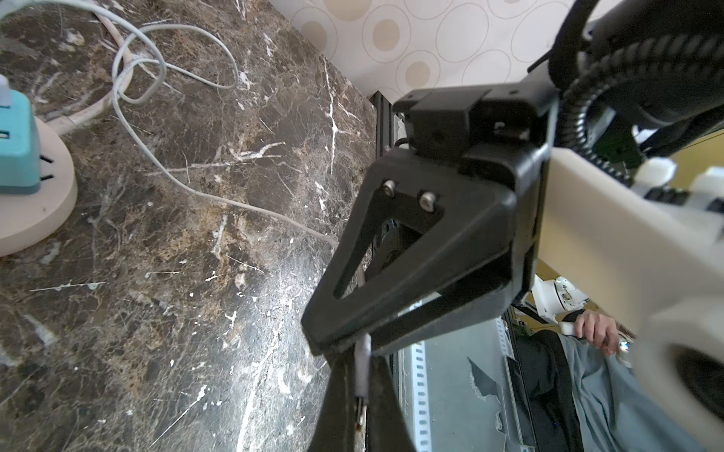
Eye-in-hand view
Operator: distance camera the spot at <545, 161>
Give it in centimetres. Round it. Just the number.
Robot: 9
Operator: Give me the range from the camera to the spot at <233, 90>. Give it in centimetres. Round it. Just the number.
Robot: 33
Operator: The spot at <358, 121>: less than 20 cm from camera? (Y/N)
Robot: N.
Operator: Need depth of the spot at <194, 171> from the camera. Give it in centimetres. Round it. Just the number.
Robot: 27
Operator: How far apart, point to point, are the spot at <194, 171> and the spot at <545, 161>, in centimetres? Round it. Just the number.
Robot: 30
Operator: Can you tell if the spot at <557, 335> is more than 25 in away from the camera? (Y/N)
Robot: Y.
